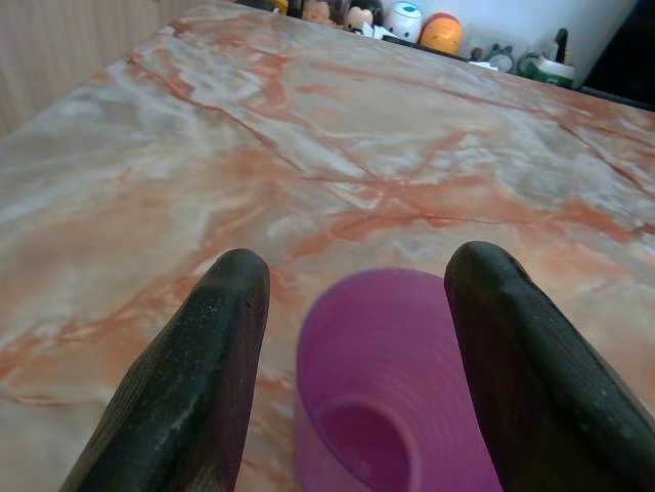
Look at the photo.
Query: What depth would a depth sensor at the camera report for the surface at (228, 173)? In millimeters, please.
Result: 314 mm
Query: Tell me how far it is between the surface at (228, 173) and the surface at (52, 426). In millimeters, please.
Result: 196 mm
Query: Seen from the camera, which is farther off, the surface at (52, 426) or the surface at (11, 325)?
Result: The surface at (11, 325)
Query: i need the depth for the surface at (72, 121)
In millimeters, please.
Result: 324 mm
